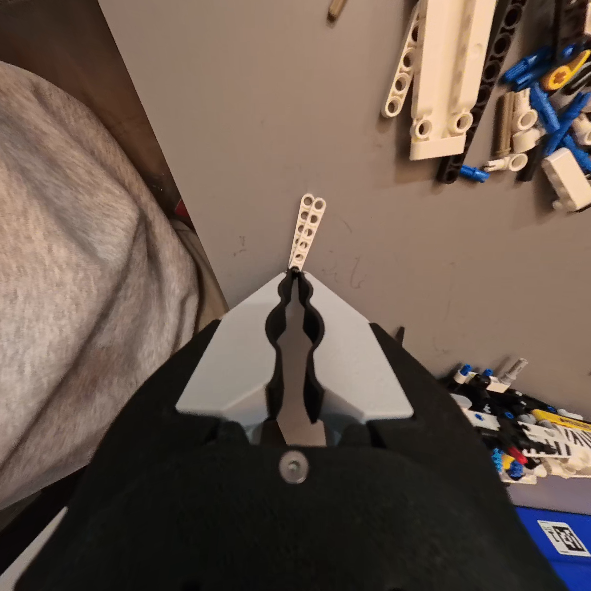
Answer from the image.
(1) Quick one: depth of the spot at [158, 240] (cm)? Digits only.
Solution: 20.7
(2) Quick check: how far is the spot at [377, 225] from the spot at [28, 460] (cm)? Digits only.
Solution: 26.9
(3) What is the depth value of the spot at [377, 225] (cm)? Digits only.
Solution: 14.8
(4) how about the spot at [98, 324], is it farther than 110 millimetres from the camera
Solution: yes
